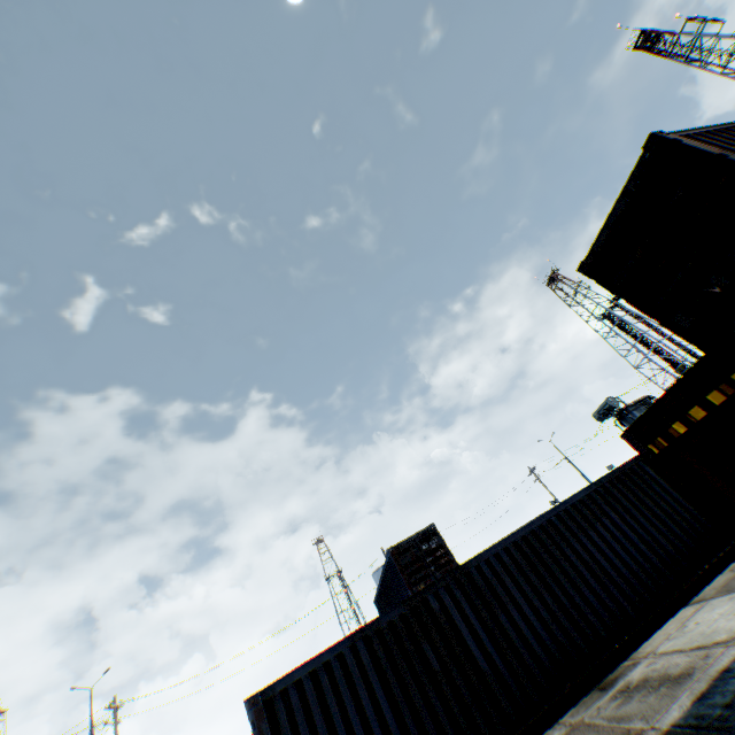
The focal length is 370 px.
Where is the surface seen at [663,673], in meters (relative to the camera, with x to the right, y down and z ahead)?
(4.82, 4.99, 5.99)

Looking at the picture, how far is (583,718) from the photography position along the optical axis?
632 centimetres

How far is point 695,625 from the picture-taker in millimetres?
6938

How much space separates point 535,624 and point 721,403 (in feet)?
19.7

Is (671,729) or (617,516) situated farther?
(617,516)

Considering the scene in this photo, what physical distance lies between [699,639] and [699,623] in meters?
0.84

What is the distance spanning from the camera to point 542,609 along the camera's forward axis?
8.19 meters

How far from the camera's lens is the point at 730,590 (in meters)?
7.38

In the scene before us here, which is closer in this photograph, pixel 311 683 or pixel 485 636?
pixel 311 683

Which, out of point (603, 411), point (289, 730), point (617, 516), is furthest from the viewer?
point (603, 411)

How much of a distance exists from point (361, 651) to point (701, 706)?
17.9ft

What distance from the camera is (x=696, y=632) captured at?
663 cm

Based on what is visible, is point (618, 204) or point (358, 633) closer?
point (618, 204)

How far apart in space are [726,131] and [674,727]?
9.27 metres

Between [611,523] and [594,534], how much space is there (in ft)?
2.21

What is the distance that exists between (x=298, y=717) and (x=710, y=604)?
8400mm

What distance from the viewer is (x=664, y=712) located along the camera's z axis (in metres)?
4.96

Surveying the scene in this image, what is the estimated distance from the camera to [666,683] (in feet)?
18.4

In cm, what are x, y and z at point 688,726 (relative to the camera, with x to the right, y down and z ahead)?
(383, 428, 438)

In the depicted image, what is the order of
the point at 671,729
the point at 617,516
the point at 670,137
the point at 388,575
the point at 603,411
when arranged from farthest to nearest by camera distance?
the point at 603,411
the point at 388,575
the point at 617,516
the point at 670,137
the point at 671,729

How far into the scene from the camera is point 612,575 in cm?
871

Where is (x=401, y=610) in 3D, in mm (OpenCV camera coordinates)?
(741, 5313, 8039)

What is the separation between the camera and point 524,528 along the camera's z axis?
368 inches
